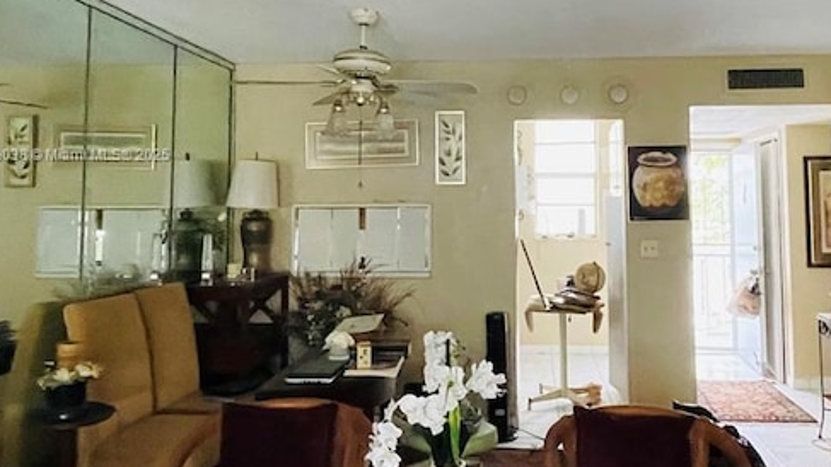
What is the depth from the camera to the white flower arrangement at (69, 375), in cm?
285.2
